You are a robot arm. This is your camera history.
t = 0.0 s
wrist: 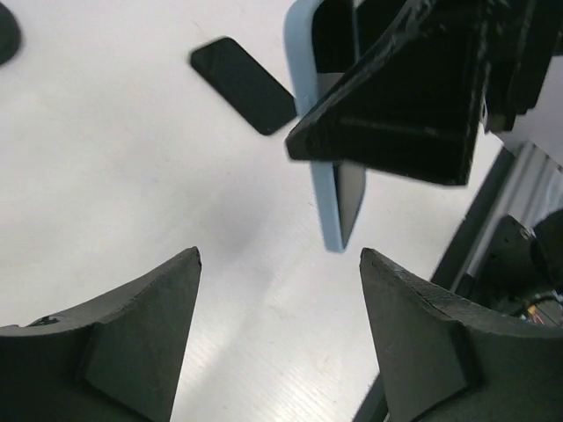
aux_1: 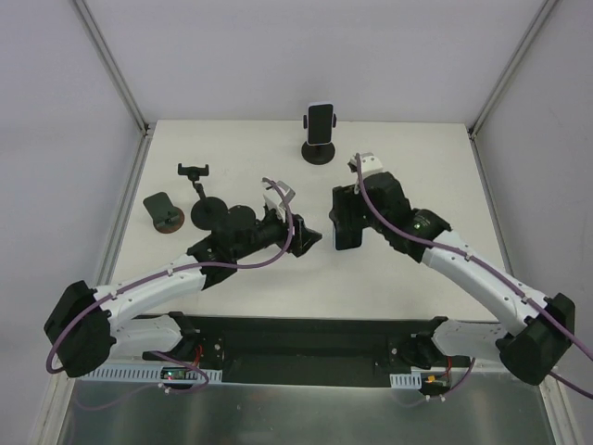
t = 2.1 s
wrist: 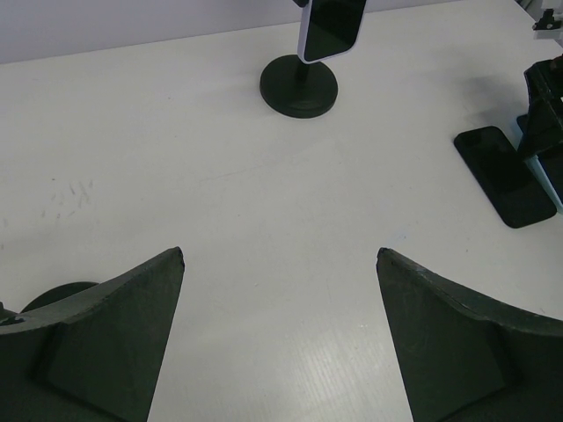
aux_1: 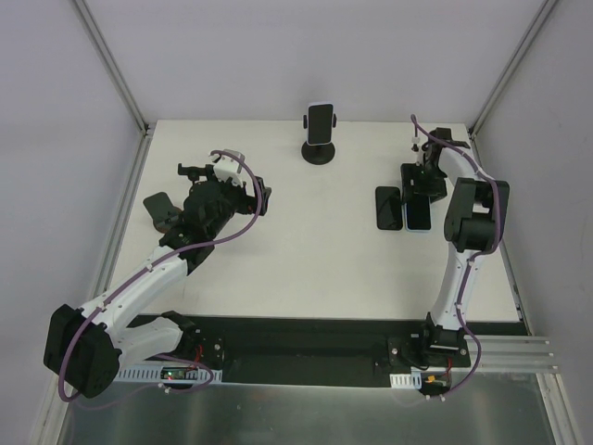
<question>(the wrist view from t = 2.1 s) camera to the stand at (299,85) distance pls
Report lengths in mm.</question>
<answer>479</answer>
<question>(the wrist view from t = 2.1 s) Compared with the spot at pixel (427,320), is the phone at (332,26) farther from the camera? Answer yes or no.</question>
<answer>yes</answer>
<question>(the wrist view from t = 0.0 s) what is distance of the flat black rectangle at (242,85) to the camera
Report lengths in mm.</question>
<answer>441</answer>
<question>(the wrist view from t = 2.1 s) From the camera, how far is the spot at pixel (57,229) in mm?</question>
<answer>368</answer>
